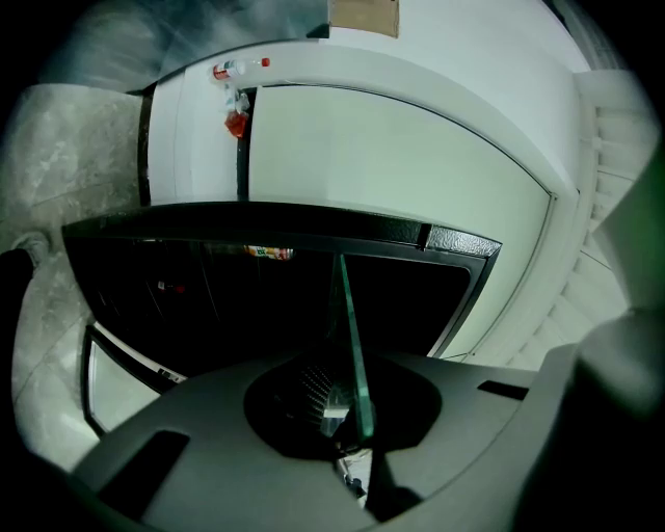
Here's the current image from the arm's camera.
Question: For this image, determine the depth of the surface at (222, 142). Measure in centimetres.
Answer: 47.5 centimetres

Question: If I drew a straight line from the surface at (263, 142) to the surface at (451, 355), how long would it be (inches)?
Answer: 82.7 inches

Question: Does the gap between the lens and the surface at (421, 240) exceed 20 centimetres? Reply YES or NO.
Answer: NO

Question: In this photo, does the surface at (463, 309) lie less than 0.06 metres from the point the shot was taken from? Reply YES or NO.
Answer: NO

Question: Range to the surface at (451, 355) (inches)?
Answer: 46.9 inches

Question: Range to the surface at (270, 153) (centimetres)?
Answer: 51.6 centimetres

